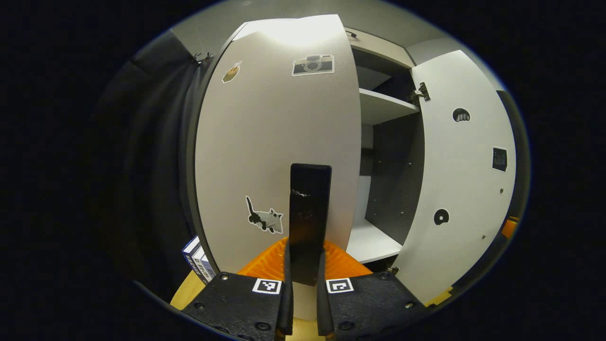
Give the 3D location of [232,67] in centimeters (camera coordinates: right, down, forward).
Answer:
(-11.5, -19.6, 16.9)

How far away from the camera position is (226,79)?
0.172m

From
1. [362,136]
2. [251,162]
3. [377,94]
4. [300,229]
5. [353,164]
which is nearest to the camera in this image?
[300,229]

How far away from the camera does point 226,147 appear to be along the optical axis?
0.173 m

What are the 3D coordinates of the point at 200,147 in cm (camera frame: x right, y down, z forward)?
(-16.0, -4.5, 19.3)

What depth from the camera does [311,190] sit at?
10.3 centimetres

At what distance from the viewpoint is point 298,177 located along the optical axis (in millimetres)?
105

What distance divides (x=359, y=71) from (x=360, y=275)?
0.502 m

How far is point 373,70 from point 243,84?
381 millimetres

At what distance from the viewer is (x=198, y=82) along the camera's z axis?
17.81 inches

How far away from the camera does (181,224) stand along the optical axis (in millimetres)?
498

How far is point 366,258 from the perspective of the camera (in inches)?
12.56

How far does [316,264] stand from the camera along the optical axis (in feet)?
0.352

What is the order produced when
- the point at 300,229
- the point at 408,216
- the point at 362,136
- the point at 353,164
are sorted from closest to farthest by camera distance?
the point at 300,229, the point at 353,164, the point at 408,216, the point at 362,136

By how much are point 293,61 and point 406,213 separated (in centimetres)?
45.4

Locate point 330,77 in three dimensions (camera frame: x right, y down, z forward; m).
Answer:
(0.029, -0.116, 0.131)

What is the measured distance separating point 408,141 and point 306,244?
1.291 ft

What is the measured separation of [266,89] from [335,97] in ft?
0.269

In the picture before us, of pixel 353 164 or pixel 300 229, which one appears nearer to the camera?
pixel 300 229

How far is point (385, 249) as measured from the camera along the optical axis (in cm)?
33.8

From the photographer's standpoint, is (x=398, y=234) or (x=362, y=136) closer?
(x=398, y=234)

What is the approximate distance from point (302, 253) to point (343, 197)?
0.223 ft

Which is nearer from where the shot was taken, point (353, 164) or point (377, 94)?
point (353, 164)
